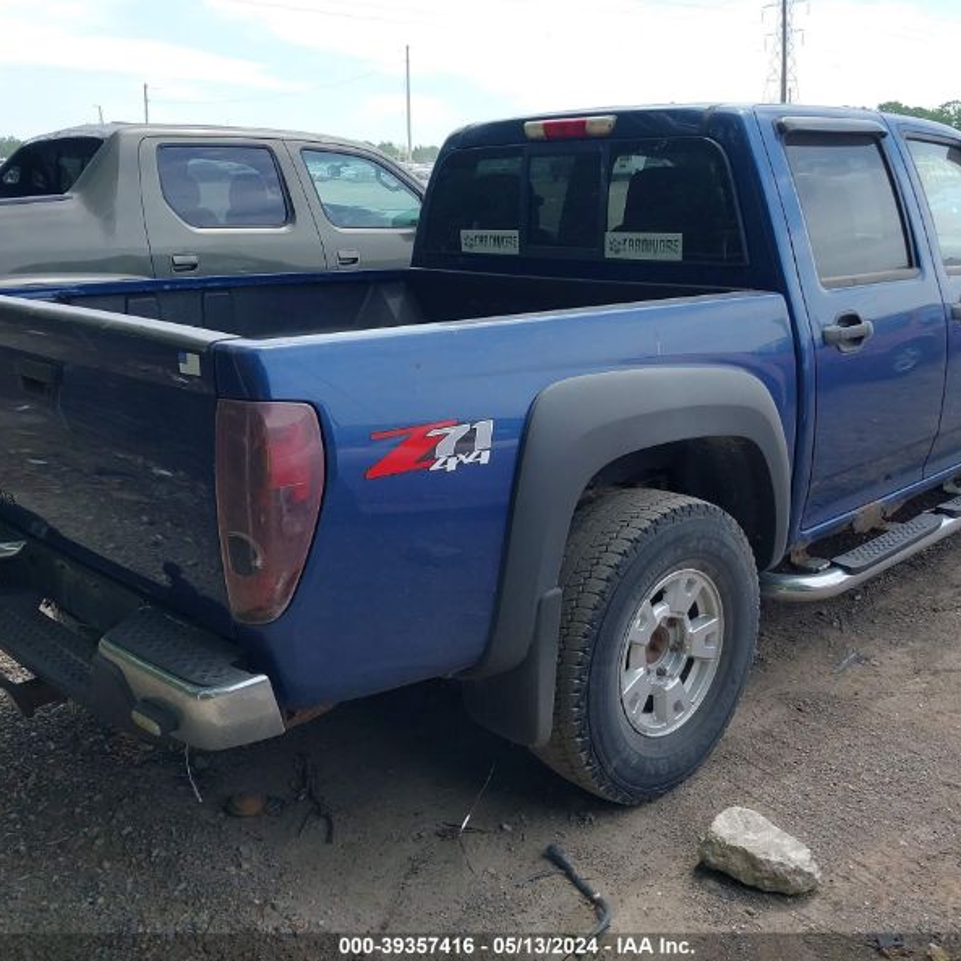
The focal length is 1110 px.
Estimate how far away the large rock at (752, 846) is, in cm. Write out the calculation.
Opposite edges: (705, 829), (820, 881)
True span ≈ 30.9 cm
Apparent span = √((820 − 705)² + (881 − 829)²) = 126 px
Distance = focal length × true span / apparent span = 1110 × 30.9 / 126 = 272.2 cm
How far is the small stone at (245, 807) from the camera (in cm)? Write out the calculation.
Opposite edges: (224, 806), (266, 806)
True span ≈ 11.5 cm
Apparent span = 266 − 224 = 42 px
Distance = focal length × true span / apparent span = 1110 × 11.5 / 42 = 303.9 cm
